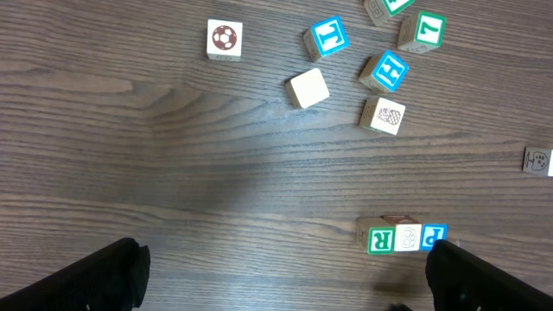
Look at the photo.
**Question:** If the white cube at (x=223, y=30) drifted to the right in the image and the patterned cube at (x=325, y=37) didn't move, would the two get closer horizontally?
**Answer:** yes

**Question:** Suppose something hits the plain pale cube at (x=306, y=86) on the side next to the white cube at (x=223, y=30). Does the plain pale cube at (x=306, y=86) move left or right in the image?
**Answer:** right

